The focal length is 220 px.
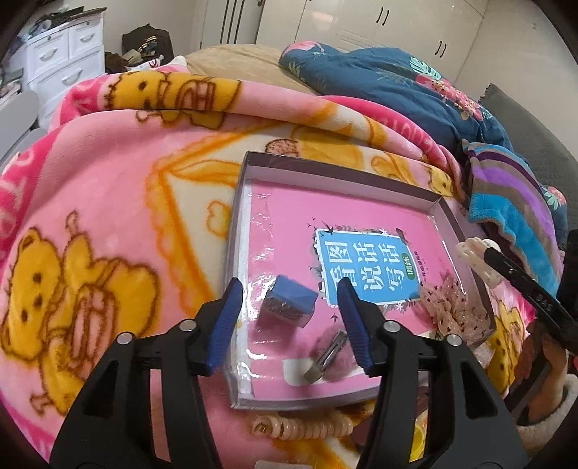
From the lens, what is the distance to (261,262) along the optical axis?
0.195 m

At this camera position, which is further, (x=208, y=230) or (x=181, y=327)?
(x=208, y=230)

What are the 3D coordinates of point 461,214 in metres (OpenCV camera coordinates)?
(0.343, -0.031, 0.342)

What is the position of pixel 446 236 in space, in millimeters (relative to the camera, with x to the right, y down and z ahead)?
(245, 10, 282)

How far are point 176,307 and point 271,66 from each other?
914mm

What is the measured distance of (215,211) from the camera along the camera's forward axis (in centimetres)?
21.2

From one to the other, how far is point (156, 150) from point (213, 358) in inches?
10.76

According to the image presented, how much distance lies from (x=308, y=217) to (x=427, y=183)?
0.295 metres

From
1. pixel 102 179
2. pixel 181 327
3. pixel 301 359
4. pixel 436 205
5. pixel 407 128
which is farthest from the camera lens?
pixel 407 128

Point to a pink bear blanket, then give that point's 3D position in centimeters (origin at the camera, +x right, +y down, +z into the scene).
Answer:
(108, 201), at (-19.1, -3.0, 17.8)

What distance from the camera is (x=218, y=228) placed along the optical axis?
20.2 centimetres

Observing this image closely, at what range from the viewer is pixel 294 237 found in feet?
0.722

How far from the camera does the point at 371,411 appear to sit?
0.131 m

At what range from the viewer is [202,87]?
0.250 m

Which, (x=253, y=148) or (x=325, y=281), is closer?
(x=325, y=281)

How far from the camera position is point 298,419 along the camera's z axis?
0.378 feet

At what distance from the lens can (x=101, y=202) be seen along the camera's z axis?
0.574ft

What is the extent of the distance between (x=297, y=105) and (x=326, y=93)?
30.5 centimetres
